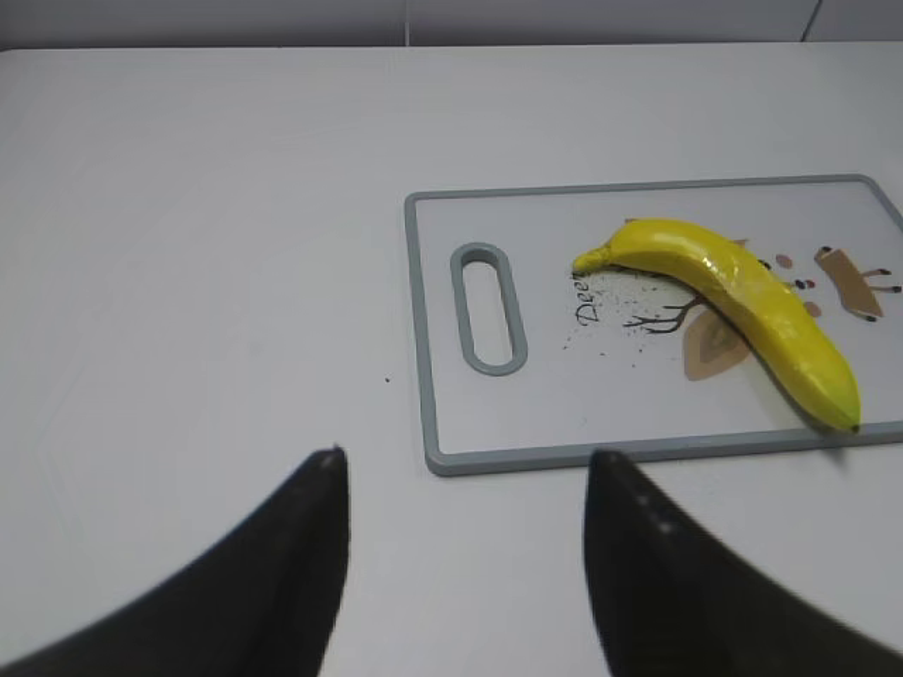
(1) Asked to hand over the right-hand one of the two as seen in the picture, which would you give, the handle or the banana?
Solution: the banana
(2) Sliding the handle away from the banana? Push it right or left, as the camera sees it?
Solution: left
